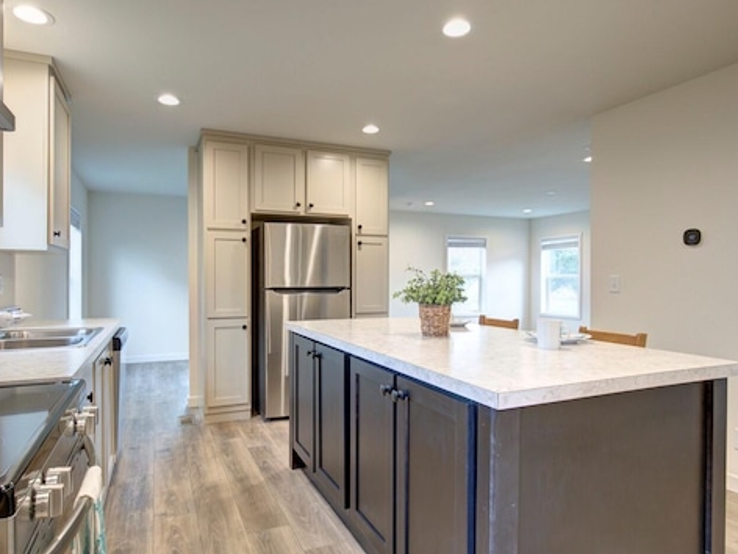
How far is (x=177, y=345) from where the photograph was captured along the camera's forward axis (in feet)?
23.0

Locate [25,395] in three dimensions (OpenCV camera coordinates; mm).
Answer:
(-890, 307, 1234)

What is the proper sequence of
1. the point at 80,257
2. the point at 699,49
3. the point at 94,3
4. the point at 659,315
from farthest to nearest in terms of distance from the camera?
1. the point at 80,257
2. the point at 659,315
3. the point at 699,49
4. the point at 94,3

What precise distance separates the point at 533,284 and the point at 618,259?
605cm

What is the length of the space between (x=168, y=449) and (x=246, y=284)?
4.72 ft

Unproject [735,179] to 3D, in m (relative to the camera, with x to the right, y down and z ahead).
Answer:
(2.05, -0.54, 2.76)

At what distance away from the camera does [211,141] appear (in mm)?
3976

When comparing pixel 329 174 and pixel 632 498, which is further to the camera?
pixel 329 174

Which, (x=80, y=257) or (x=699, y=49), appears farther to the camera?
(x=80, y=257)

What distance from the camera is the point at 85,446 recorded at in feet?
3.95

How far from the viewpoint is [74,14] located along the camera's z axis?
226cm

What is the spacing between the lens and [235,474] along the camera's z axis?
2865mm

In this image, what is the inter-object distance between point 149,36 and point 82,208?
4.25 metres

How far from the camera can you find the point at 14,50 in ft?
8.46

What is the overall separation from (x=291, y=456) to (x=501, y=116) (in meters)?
2.80

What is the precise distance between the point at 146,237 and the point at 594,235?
5.81 meters

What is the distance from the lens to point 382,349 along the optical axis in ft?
5.92

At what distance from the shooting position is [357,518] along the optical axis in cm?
199

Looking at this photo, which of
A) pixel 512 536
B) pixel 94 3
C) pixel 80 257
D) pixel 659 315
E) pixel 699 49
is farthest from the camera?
pixel 80 257

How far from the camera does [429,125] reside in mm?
3880

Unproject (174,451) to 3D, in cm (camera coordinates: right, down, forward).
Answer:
(-134, 120, 327)

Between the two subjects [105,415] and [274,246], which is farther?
[274,246]

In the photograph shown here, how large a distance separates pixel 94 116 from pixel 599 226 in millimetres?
3801
